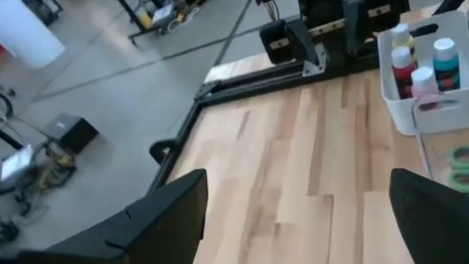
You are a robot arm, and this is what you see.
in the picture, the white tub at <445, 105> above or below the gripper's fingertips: above
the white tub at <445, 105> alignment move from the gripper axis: 22.2 cm right, then 6.9 cm down
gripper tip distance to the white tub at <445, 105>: 39.6 cm
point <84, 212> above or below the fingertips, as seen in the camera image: below
